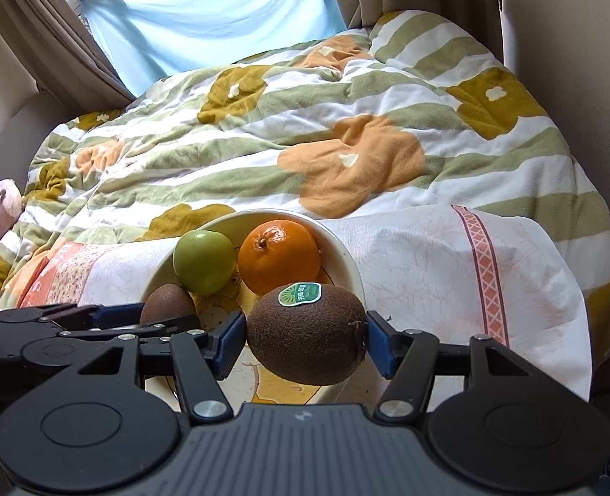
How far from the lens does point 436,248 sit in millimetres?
235

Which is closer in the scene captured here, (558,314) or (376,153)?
(558,314)

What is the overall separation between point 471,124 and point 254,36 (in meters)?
1.070

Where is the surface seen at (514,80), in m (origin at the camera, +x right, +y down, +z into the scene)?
(0.488, -0.385, 0.537)

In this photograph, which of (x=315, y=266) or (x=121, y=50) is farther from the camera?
(x=121, y=50)

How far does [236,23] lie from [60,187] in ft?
3.267

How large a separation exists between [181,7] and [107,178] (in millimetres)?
871

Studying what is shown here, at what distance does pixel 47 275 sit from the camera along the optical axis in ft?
1.300

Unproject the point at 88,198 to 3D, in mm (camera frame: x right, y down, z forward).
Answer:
(-731, -165, 879)

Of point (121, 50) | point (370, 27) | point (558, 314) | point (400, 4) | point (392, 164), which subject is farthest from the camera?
point (121, 50)

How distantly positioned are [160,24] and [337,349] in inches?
62.86

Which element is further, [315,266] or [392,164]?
[392,164]

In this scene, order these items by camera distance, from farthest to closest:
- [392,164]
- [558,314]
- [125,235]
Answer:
[125,235] > [392,164] > [558,314]

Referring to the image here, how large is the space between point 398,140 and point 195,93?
73.6 centimetres

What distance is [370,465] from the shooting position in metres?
0.042

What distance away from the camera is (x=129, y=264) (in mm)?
342

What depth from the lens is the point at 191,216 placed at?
628mm

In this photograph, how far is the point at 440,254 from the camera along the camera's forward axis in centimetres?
23.1

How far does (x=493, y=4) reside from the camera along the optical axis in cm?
71.1

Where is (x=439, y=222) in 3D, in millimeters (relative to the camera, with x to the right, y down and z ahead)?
(116, -22, 255)

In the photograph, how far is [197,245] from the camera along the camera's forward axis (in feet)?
0.799

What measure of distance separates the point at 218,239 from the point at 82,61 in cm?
152.7

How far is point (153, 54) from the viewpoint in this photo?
1209 millimetres
